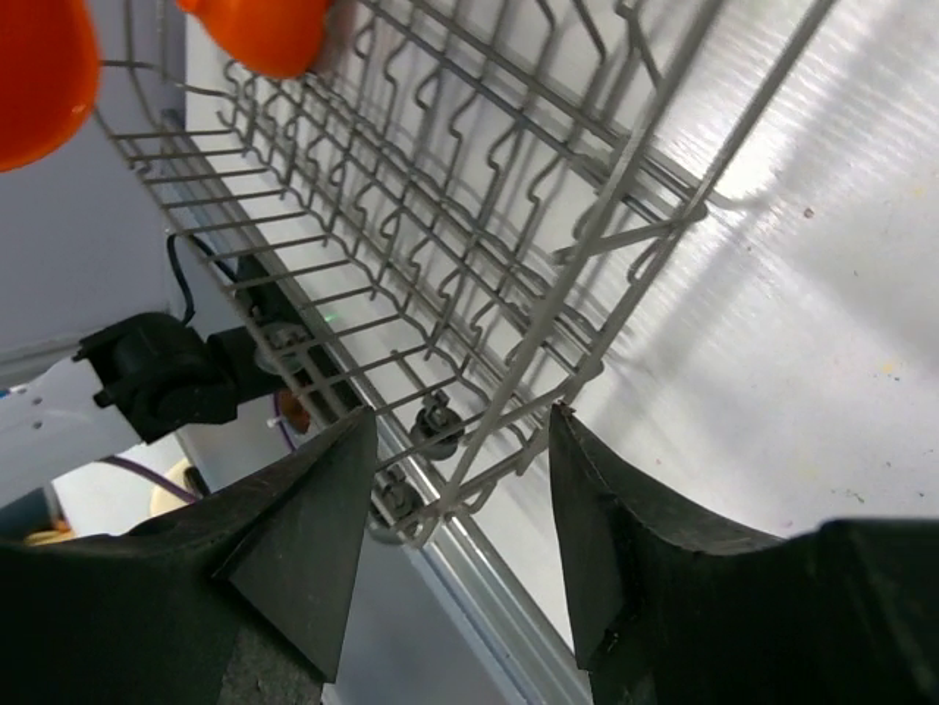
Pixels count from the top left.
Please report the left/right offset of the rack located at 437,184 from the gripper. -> Left 0.020 m.
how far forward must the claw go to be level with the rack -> 0.189 m.
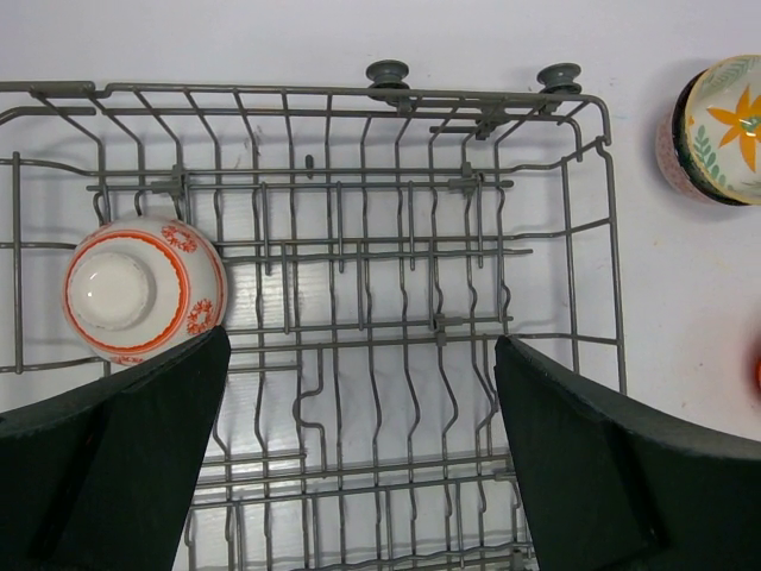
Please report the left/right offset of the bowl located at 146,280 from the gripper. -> Left 0.141 m.
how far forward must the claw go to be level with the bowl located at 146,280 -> 0.106 m.
